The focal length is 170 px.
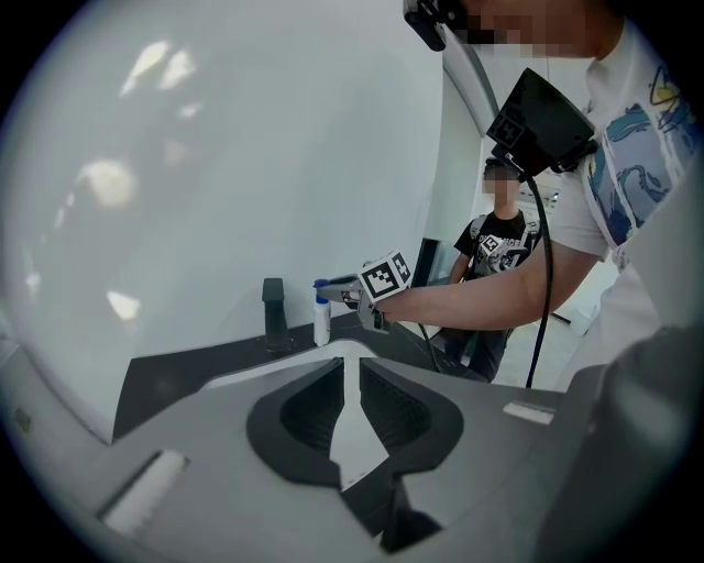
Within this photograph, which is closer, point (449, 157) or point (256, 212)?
point (256, 212)

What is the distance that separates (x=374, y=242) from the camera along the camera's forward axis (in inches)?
21.96

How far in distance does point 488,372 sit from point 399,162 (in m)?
1.111

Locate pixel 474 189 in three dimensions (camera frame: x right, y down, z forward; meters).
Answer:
(1.358, -1.003, 1.470)

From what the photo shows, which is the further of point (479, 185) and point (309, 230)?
point (479, 185)

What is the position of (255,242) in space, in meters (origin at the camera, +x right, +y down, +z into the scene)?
(-0.218, -0.084, 0.340)

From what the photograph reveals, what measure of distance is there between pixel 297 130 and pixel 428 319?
49.2 centimetres

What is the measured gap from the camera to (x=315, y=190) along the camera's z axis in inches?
14.93

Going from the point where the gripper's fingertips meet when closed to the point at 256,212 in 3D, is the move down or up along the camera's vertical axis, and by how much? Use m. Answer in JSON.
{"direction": "up", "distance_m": 0.199}

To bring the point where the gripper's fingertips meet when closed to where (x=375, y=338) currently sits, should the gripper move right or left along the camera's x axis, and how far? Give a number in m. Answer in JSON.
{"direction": "right", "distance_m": 0.063}

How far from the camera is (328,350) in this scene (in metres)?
0.428

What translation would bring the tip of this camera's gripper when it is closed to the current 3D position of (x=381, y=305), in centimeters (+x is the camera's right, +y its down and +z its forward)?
(4.8, -0.3, 20.9)

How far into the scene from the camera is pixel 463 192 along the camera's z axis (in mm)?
1336

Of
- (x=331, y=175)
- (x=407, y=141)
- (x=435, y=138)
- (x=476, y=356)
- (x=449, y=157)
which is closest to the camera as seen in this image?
(x=331, y=175)

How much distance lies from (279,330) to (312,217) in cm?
28.6

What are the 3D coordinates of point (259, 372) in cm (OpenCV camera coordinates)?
(-21.5, 21.4, 32.4)

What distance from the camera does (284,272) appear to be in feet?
1.338

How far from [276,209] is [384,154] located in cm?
37.9

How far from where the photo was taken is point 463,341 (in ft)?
2.835

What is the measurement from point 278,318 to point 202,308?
191 mm

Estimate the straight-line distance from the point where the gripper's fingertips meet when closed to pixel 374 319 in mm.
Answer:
221

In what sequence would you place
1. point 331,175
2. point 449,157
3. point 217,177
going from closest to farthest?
point 217,177, point 331,175, point 449,157

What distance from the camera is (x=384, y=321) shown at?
0.331 m

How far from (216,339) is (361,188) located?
22.61 inches

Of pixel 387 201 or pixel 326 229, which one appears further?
pixel 387 201

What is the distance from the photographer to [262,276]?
0.376m

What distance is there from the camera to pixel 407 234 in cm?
65.2
